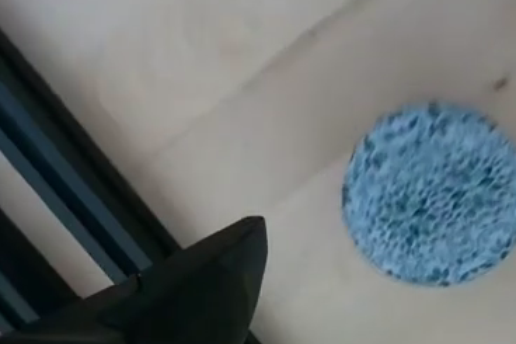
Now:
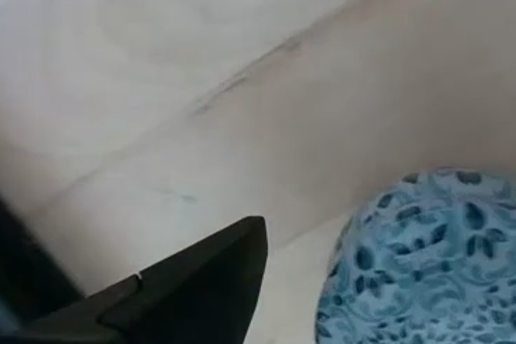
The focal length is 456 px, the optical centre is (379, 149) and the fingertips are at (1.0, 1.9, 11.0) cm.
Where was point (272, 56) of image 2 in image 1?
[298, 42]
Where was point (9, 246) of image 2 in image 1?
[120, 195]
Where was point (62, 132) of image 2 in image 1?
[156, 111]
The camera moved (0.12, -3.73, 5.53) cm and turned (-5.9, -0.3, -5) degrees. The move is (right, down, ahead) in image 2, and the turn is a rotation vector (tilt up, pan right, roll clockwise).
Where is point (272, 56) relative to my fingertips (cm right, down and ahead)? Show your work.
Match in image 1: (298, 42)
Lens distortion: small
Without the rotation = (298, 42) rotated by (5.9, 0.3, 5) degrees = (310, -16)
Disparity in y = -16 - 56 = -72 px
Pixels from centre = -16 - 149 = -165 px
Depth = (focal length · move down - pixels from centre · move ahead) / disparity = (456 · (-3.73) - (-165) · 5.53) / (-72) = (-1700.88 - (-912.45)) / (-72) = -788.43 / (-72) = 11.0 cm
Right of the camera = (x - centre x) · depth / focal length = (272 - 379) · 11.0 / 456 = -2.6 cm
Down from the camera = (y - centre y) · depth / focal length = (56 - 149) · 11.0 / 456 = -2.2 cm
From the fingertips = (right, down, depth) - fingertips = (-2.6, -2.2, 11.0) - (1.0, 1.9, 11.0) = (-3.6, -4.1, 0.0) cm
Would the fingertips close on that exact spot? no
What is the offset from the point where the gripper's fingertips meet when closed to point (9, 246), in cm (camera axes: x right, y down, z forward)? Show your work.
Match in image 1: (120, 195)
Lens distortion: small
Without the rotation = (120, 195) rotated by (5.9, 0.3, 5) degrees = (123, 125)
Disparity in y = 125 - 246 = -121 px
Pixels from centre = 125 - 149 = -24 px
Depth = (focal length · move down - pixels from centre · move ahead) / disparity = (456 · (-3.73) - (-24) · 5.53) / (-121) = (-1700.88 - (-132.72)) / (-121) = -1568.16 / (-121) = 13.0 cm
Right of the camera ≈ -10.7 cm
Down from the camera ≈ 2.8 cm
From the fingertips = (right, down, depth) - fingertips = (-10.7, 2.8, 13.0) - (1.0, 1.9, 11.0) = (-11.7, 0.9, 2.0) cm
Would the fingertips close on that exact spot? no
